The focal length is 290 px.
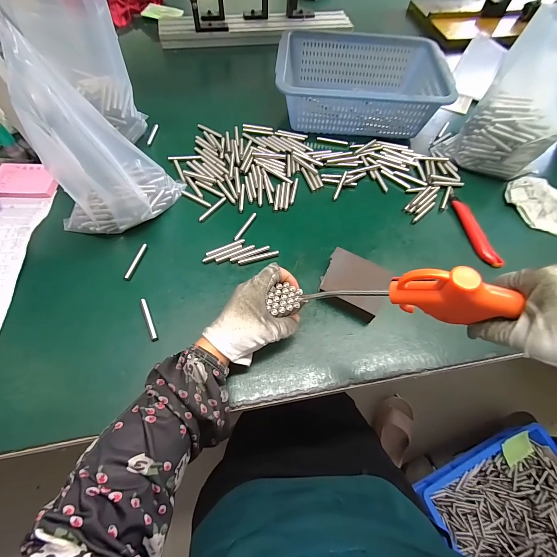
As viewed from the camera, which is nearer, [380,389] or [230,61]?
[230,61]

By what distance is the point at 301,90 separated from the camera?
0.513 meters

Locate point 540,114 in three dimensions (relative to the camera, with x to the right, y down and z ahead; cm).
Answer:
(41.5, -26.1, 46.4)

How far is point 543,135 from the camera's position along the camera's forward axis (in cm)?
44.3

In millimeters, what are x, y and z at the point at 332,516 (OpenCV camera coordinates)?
(60, 264, 325)

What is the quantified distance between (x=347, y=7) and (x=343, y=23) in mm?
1551

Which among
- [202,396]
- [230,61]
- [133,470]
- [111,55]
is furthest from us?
[230,61]

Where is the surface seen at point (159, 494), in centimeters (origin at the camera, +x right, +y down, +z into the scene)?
(-9.7, 17.5, 23.8)

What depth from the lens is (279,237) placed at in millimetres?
436

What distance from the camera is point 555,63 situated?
410 mm

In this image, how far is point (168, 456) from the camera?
0.819 feet

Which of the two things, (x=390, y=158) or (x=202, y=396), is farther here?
(x=390, y=158)

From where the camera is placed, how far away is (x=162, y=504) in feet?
0.788

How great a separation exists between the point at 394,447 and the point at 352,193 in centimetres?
82.2

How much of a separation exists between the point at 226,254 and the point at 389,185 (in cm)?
30.6

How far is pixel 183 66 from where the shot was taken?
0.797 m

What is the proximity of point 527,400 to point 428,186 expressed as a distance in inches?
47.65

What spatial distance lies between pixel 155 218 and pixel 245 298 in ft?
0.788

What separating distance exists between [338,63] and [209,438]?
74.6 centimetres

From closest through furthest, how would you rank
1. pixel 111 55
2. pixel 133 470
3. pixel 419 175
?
1. pixel 133 470
2. pixel 111 55
3. pixel 419 175

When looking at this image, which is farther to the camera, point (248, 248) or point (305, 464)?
point (305, 464)

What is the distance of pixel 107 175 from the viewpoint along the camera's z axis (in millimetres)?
349

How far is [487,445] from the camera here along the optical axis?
844mm
